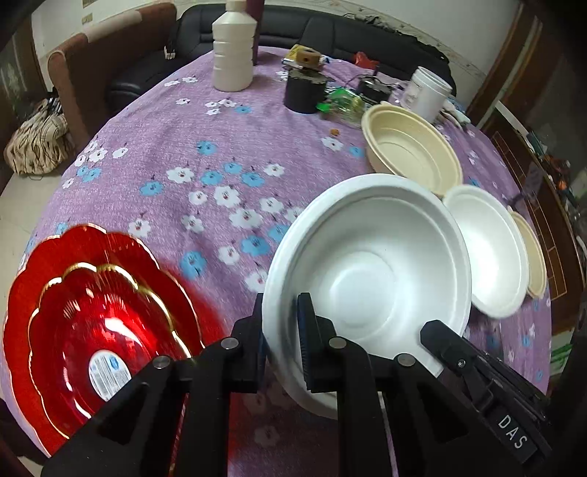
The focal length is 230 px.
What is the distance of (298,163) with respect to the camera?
235 millimetres

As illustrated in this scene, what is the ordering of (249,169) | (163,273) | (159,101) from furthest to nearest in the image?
(159,101), (249,169), (163,273)

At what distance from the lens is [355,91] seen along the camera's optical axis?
1.016 ft

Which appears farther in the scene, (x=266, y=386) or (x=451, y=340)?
(x=266, y=386)

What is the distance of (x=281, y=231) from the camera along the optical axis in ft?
0.637

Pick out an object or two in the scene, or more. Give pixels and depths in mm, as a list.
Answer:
- counter (183, 139): 227 mm

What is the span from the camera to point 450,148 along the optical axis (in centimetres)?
22.6

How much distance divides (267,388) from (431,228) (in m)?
0.150

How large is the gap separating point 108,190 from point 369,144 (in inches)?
10.80

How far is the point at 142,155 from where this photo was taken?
20.2 cm

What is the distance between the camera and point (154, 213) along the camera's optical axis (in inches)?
6.88

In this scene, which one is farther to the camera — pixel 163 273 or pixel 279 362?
pixel 163 273

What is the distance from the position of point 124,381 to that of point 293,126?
324 millimetres

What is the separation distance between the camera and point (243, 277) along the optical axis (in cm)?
17.0

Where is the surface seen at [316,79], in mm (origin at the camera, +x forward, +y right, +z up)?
(252, 46, 222)

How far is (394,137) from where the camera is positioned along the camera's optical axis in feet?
0.884

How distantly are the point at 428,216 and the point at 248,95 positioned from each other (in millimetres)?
312

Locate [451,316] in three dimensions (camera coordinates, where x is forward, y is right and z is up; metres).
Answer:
(0.109, 0.108, -0.048)
